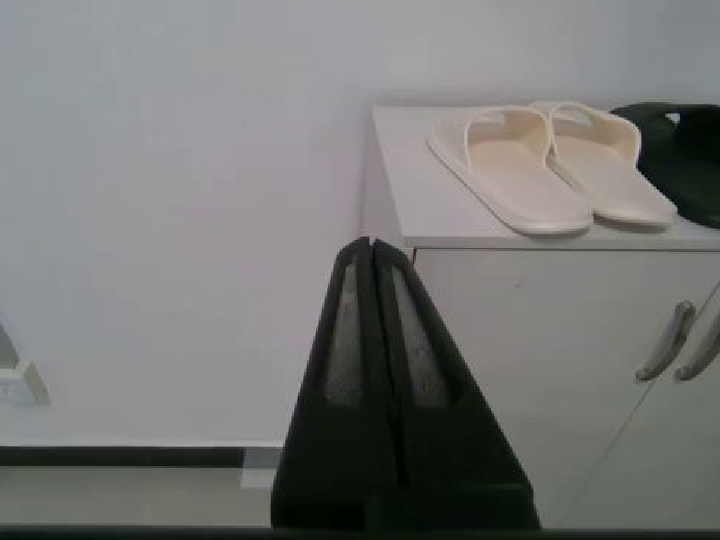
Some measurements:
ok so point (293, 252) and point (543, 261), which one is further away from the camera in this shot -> point (293, 252)
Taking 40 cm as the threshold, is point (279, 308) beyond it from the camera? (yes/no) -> yes
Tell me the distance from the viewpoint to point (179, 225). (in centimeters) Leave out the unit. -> 52.0
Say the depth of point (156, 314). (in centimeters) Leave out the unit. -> 58.6
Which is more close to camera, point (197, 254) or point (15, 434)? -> point (197, 254)
